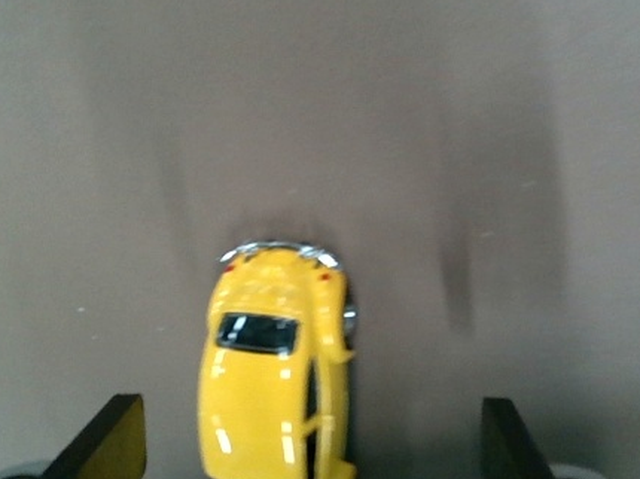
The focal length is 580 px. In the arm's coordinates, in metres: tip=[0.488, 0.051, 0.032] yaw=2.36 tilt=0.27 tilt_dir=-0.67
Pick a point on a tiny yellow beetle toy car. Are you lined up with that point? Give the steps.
Tiny yellow beetle toy car: at (280, 400)
Where the gripper would land: (335, 385)
Error right in the picture ≈ -0.013 m
Error up in the picture ≈ 0.000 m
Picture right, in the arm's axes = (cos(yaw), sin(yaw)) = (cos(2.36), sin(2.36)) = (-0.710, 0.704)
Picture up, in the arm's axes = (-sin(yaw), cos(yaw)) = (-0.704, -0.710)
Move = error right * picture right + error up * picture up = -0.013 * (-0.710, 0.704) + 0.000 * (-0.704, -0.710) = (0.009, -0.009) m
Target = tip + move = (0.488, 0.051) + (0.009, -0.009) = (0.497, 0.042) m
Distance to move = sqrt(0.009^2 + (-0.009)^2) = 0.013 m
Lined up (within 0.02 m)? 0.013 < 0.02, so yes
